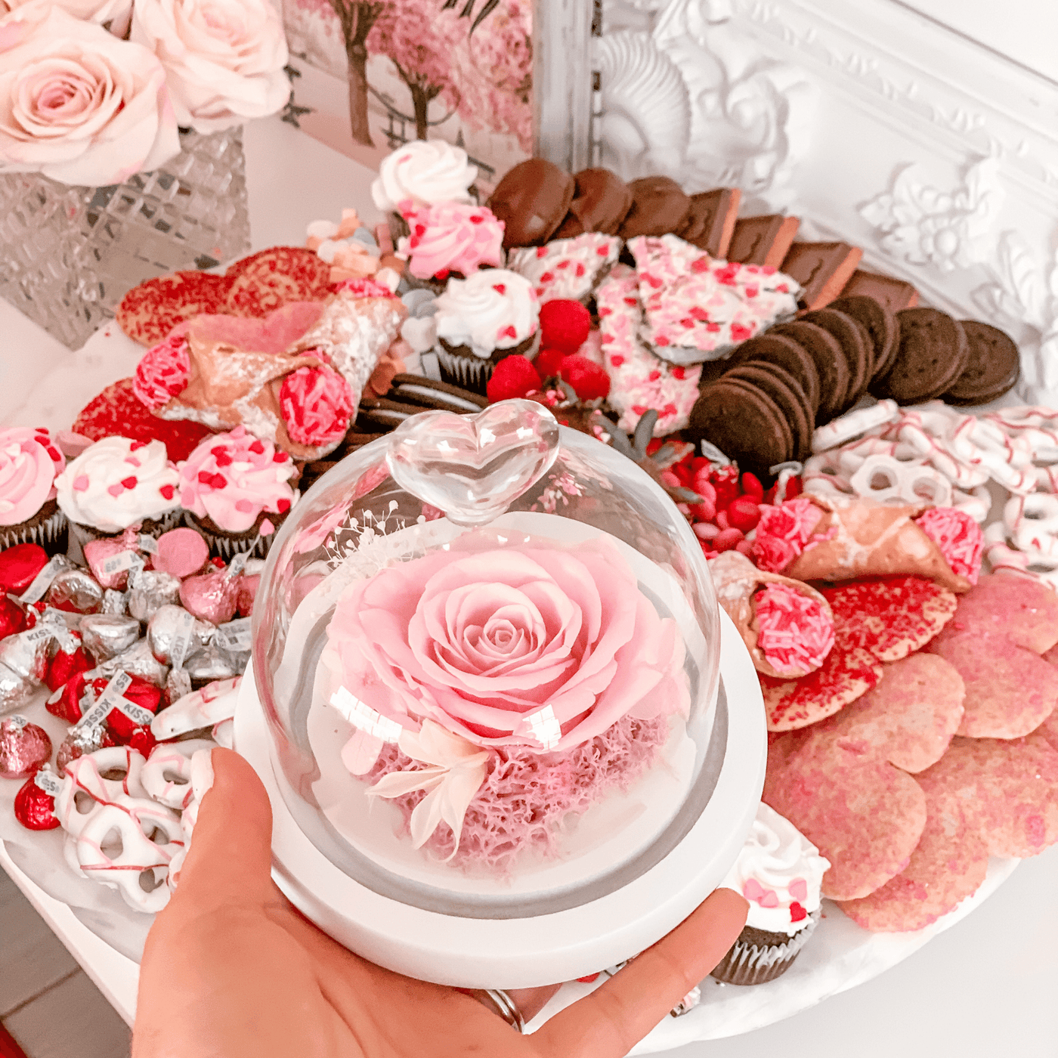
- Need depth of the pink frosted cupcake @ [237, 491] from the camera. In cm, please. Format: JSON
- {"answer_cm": 55.0}
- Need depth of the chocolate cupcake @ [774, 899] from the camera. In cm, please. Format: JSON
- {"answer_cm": 47.2}
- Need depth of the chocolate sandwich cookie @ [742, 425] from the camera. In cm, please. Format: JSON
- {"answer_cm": 58.5}
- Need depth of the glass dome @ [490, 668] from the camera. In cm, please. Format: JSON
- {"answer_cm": 39.7}
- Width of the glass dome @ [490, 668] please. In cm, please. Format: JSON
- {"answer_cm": 11.9}
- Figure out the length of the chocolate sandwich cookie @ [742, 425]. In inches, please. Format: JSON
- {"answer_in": 1.6}
